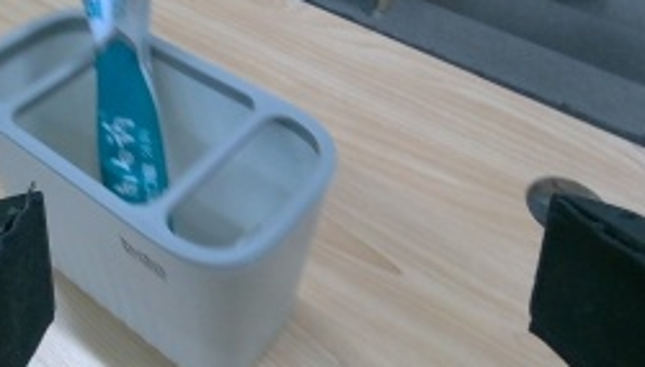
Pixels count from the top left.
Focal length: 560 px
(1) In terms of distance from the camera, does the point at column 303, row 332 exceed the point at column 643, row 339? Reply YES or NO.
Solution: YES.
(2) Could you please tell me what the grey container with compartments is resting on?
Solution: A light wooden surface.
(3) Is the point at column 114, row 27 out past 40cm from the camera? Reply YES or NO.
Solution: NO.
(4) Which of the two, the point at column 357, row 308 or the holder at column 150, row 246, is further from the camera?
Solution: point at column 357, row 308
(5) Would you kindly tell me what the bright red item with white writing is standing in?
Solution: The item with white writing is actually teal, not red, and it is standing in a grey container.
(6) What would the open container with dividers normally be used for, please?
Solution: It is normally used to hold small items upright and keep them organised.
